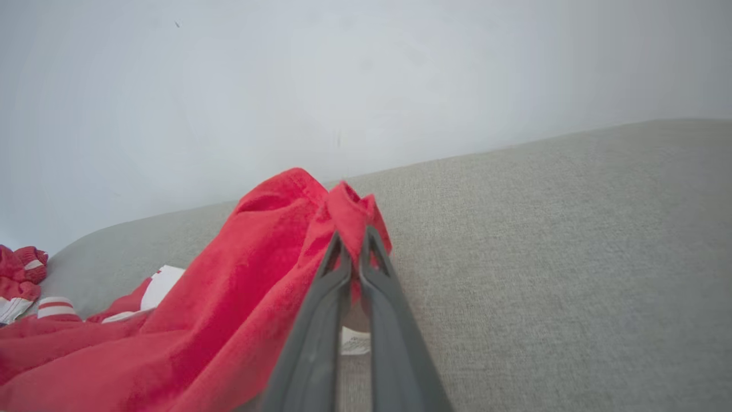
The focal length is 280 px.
1. Not the pixel distance, the real one: how far is pixel (324, 96) from pixel (642, 146)?
a: 0.21 m b: 1.73 m c: 0.85 m d: 0.42 m
d
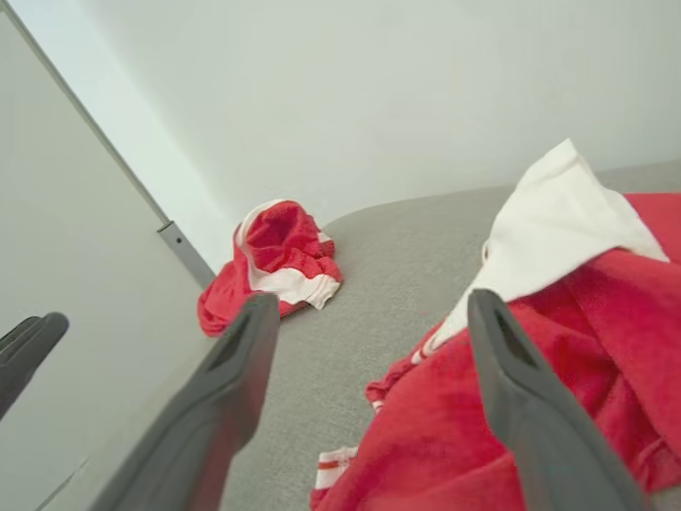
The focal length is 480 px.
2. Not the pixel distance, the real one: how far is pixel (183, 288) from pixel (504, 83)?
a: 0.22 m b: 0.89 m c: 0.44 m
b
